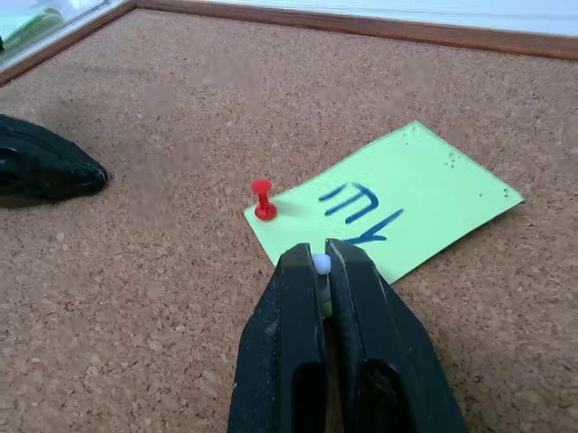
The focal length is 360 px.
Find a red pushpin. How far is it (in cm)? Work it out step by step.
Position in the image: (264, 200)
Endpoints: (261, 180), (267, 220)
Size in the image = √((267 − 261)² + (220 − 180)²) = 40 px
Real size ≈ 1.4 cm
Depth = focal length × real size ÷ size in the image = 360 × 1.4 ÷ 40 = 12.6 cm
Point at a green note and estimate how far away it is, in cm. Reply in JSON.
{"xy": [397, 204], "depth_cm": 12.1}
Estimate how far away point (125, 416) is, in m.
0.09
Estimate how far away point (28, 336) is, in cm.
11.2
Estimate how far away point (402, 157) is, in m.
0.14
